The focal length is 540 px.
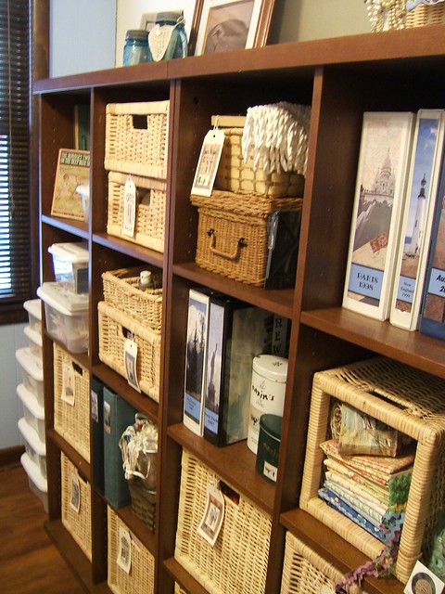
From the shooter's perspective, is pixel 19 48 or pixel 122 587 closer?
pixel 122 587

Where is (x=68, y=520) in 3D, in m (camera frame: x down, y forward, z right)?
(0.90, 2.20, -0.63)

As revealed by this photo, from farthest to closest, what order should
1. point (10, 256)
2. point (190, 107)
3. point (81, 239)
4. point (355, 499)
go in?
point (10, 256) → point (81, 239) → point (190, 107) → point (355, 499)

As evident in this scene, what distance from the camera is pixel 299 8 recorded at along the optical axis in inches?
56.4

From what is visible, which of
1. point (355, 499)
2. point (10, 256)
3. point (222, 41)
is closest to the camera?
point (355, 499)

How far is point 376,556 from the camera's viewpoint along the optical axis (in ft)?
3.00

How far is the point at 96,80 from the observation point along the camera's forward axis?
1.47 meters

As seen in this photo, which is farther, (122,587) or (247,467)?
(122,587)

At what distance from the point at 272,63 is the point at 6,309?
1998 mm

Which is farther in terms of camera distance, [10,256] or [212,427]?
[10,256]

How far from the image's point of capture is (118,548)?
181 centimetres

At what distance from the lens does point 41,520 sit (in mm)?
2369

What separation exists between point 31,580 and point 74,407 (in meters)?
0.69

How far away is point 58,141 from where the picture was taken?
6.43 feet

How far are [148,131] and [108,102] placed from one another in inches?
11.2

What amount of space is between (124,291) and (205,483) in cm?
57

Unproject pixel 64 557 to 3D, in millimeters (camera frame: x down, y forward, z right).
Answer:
(1025, 2141, -623)

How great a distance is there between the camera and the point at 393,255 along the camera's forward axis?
34.9 inches

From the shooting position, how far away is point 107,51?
2381 millimetres

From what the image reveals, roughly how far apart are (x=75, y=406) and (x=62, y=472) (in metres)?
0.39

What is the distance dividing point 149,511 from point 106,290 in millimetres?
669

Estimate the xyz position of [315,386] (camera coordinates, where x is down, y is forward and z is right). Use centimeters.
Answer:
(17, 100, 17)

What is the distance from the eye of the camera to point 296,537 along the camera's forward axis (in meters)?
1.05
